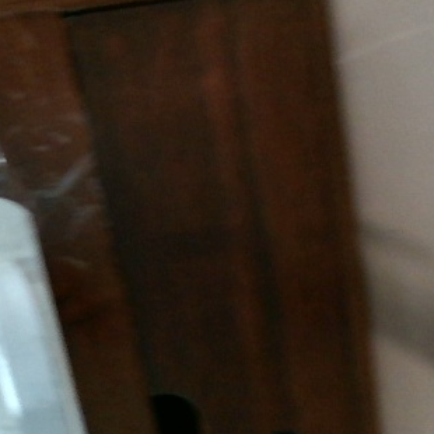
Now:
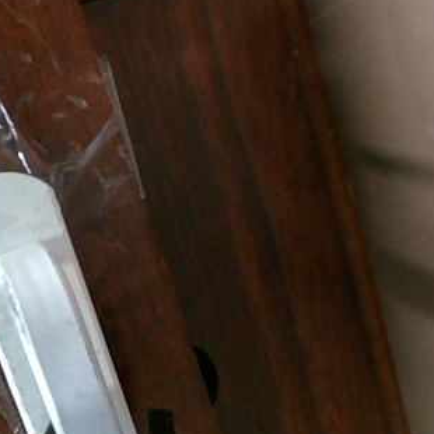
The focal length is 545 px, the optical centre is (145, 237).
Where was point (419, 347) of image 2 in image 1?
[409, 411]
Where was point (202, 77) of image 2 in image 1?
[221, 107]
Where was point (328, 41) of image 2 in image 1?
[354, 83]
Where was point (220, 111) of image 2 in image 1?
[236, 145]
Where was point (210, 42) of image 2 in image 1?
[234, 70]
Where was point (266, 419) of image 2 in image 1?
out of view
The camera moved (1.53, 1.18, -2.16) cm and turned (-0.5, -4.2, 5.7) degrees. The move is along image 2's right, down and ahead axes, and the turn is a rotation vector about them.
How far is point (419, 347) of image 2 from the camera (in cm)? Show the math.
Same point in image 1: (409, 411)
Lens distortion: small
With the camera's turn undone = (409, 411) rotated by (0.5, 4.2, -5.7) degrees = (476, 383)
Parallax in x = 476 - 419 = 57 px
Pixels from centre = 476 - 145 = 331 px
Depth = (focal length * move right - pixels from centre * move ahead) / parallax = (545 * 1.53 - 331 * (-2.16)) / 57 = (833.85 - (-714.96)) / 57 = 1548.81 / 57 = 27.2 cm
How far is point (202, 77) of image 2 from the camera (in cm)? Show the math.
Same point in image 1: (221, 107)
Lens distortion: small
With the camera's turn undone = (221, 107) rotated by (0.5, 4.2, -5.7) degrees = (249, 91)
Parallax in x = 249 - 202 = 47 px
Pixels from centre = 249 - 145 = 104 px
Depth = (focal length * move right - pixels from centre * move ahead) / parallax = (545 * 1.53 - 104 * (-2.16)) / 47 = (833.85 - (-224.64)) / 47 = 1058.49 / 47 = 22.5 cm
